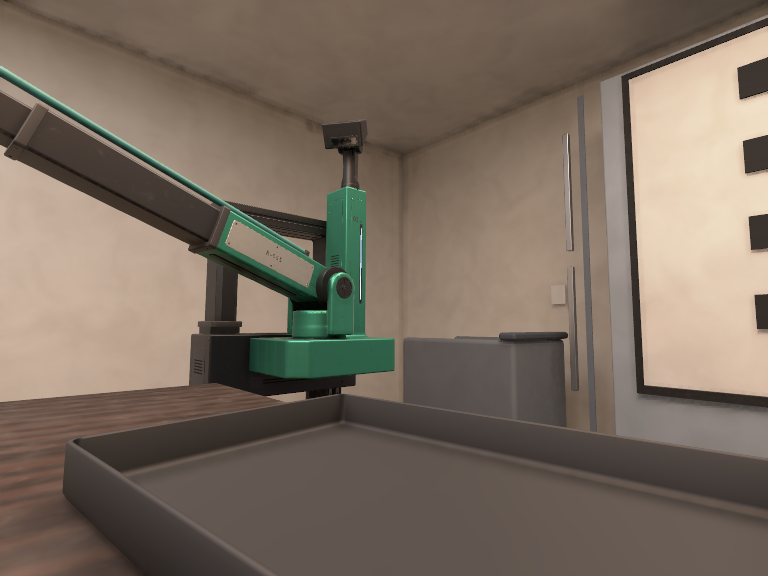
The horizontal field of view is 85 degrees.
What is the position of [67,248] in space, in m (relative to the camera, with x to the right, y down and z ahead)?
(-2.161, -0.270, 2.852)

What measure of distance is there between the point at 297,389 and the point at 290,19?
273.4 cm

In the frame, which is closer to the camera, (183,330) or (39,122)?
(39,122)

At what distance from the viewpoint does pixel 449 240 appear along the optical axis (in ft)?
14.840

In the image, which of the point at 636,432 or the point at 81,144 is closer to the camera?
the point at 81,144

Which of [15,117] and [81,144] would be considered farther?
[81,144]

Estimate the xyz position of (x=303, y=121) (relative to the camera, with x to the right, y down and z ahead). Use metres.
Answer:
(-0.811, -1.678, 4.208)

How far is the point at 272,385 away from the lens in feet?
3.782

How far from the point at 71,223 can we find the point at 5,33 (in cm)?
125.3

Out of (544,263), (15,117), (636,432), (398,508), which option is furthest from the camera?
(544,263)

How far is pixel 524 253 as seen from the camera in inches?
151.82

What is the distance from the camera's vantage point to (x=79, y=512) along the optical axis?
311 mm

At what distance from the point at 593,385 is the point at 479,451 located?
2729 millimetres

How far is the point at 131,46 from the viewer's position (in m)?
3.152

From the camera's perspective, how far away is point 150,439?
390 mm

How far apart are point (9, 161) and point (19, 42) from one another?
808 mm

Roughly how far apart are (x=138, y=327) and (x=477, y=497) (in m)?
3.370

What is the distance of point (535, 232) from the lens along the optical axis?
378.9 cm

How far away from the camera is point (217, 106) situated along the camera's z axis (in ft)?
11.879

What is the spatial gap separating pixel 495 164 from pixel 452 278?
4.025ft

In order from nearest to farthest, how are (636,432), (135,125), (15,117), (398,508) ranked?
1. (398,508)
2. (15,117)
3. (636,432)
4. (135,125)

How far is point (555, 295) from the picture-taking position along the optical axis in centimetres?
358.3

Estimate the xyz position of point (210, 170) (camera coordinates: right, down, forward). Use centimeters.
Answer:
(-147.3, -99.7, 354.5)
